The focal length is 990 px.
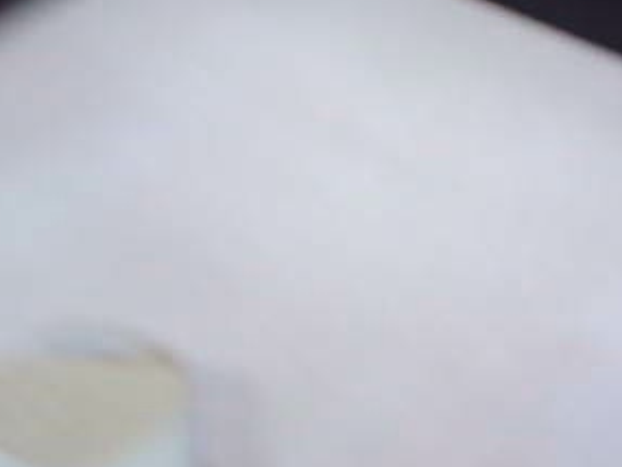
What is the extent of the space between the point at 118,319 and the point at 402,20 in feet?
0.585

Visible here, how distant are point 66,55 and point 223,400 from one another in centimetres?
14.4

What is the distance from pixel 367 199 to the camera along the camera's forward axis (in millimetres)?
301

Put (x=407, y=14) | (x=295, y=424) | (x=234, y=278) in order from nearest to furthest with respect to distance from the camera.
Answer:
(x=295, y=424)
(x=234, y=278)
(x=407, y=14)

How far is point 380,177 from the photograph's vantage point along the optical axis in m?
0.309

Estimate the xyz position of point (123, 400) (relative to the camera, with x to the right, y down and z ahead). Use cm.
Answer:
(-3.9, 3.4, 20.3)

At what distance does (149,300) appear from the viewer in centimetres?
25.9

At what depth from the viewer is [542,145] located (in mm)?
332

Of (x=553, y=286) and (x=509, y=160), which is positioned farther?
(x=509, y=160)

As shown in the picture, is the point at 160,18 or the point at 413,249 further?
the point at 160,18

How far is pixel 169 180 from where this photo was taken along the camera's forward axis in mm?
292

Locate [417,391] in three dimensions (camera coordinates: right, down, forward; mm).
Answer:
(26, 39, 254)

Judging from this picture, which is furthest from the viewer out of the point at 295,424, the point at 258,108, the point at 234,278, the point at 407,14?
the point at 407,14

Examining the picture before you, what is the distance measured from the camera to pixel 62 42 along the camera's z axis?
33.0 cm

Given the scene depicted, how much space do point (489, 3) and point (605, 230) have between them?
0.397 ft

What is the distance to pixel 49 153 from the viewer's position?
292 millimetres

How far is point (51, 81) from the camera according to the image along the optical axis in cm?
31.5

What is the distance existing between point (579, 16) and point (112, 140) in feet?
0.628

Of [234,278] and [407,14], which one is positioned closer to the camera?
[234,278]

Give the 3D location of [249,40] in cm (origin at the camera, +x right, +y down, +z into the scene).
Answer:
(-2.1, -6.9, 34.9)

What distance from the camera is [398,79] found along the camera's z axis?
34.6cm

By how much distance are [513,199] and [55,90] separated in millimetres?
148

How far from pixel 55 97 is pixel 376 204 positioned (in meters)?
0.108
